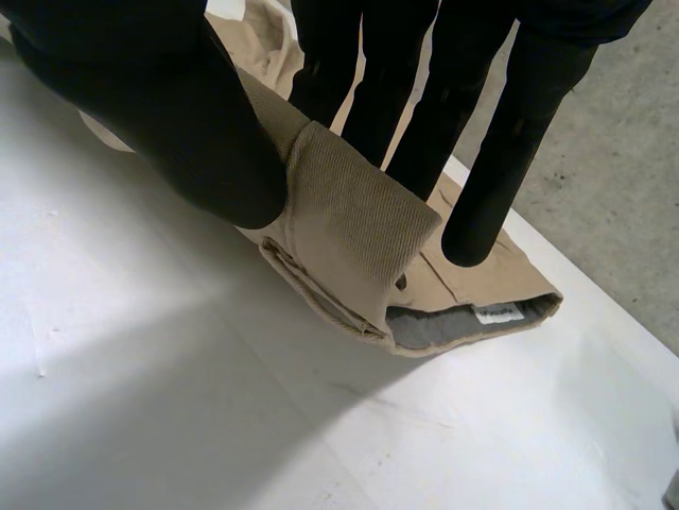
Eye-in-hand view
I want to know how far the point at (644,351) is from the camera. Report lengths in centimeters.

49.2 cm

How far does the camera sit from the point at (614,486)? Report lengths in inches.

10.7 in

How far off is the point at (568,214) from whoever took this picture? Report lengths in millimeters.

594 mm

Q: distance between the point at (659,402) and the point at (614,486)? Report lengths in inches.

7.4 in

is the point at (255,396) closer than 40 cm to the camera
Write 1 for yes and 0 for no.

1

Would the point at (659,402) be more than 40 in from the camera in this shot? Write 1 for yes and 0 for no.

0

